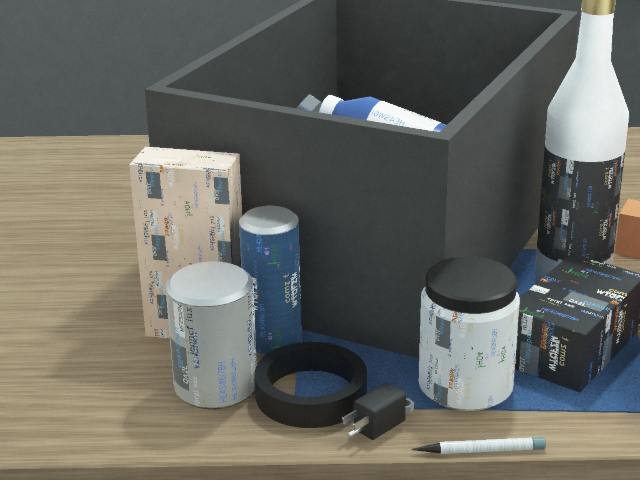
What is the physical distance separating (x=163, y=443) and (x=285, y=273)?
7.28 inches

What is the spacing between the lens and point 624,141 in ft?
3.70

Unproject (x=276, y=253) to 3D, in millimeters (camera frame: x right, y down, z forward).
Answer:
(-38, 12, 1048)

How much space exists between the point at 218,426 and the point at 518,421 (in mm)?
254

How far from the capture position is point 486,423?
3.310ft

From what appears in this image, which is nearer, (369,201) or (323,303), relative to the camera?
(369,201)

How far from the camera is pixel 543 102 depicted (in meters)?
1.25

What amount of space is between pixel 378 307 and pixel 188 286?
189 mm

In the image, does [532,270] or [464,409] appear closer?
[464,409]

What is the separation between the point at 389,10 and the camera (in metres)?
1.39

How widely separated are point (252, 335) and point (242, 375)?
36 millimetres

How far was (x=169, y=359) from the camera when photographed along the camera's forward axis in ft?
3.62

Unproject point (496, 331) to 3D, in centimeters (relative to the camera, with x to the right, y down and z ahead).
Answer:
(14.6, 7.5, 98.3)

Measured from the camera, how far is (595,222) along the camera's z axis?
114.7cm

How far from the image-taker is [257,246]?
1046mm

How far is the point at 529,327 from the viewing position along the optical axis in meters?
1.05

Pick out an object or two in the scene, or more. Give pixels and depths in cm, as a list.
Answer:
- jar [468,333]: 98.0 cm
- box [182,219]: 107.1 cm

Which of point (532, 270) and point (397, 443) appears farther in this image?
point (532, 270)
